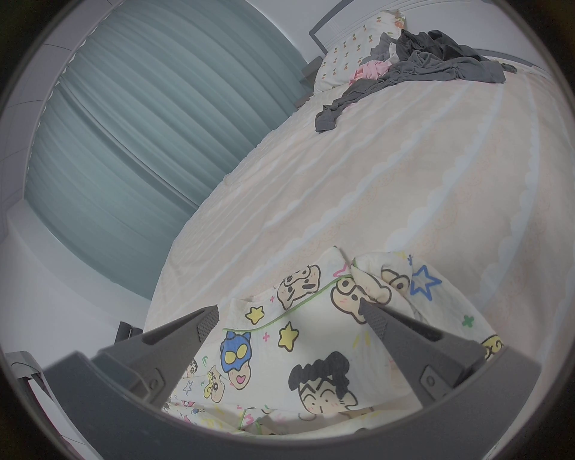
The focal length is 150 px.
Along the viewing direction, how far away is the spot at (304, 232)? (in cm) Round it.
19 cm
what depth is the spot at (367, 100) at
(in cm) Round it.
32 cm
For this image, is the spot at (363, 334) less than 6 cm away from the camera?
no
Determine the distance from the spot at (304, 232) to the spot at (342, 235). (in cm) Round it.
5 cm
Is the distance from the camera to the spot at (346, 215) greater than the distance to the spot at (350, 279)?
yes
Range to the spot at (342, 235)? (in cm) Round it.
15 cm
